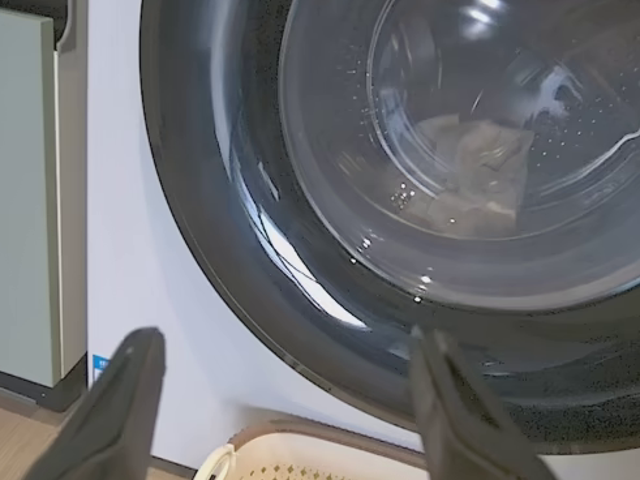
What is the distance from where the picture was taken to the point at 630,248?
0.438 m

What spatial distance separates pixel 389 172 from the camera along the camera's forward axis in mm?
487

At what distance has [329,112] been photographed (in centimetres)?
47.6

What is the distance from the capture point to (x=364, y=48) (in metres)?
0.451

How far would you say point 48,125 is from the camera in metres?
0.517

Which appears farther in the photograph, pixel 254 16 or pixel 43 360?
pixel 43 360

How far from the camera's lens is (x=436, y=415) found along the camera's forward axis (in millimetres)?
84

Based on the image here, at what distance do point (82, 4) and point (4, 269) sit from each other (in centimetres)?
27.4

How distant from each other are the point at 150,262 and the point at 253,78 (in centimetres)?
19.5

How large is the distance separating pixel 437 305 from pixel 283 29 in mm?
233

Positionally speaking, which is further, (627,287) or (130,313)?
(130,313)

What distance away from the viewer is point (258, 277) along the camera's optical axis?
501 mm

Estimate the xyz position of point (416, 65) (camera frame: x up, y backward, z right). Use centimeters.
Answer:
(12.2, -45.1, 6.7)

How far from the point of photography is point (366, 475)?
0.592 metres

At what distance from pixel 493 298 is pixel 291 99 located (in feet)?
0.686

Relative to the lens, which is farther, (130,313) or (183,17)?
(130,313)

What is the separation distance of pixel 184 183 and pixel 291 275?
0.359 feet

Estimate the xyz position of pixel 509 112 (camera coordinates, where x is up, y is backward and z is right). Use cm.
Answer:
(8.7, -44.7, 13.0)

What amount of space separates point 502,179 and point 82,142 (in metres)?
0.342

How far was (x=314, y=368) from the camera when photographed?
1.682 feet

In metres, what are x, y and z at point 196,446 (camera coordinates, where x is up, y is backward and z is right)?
(-0.216, -0.655, -0.129)
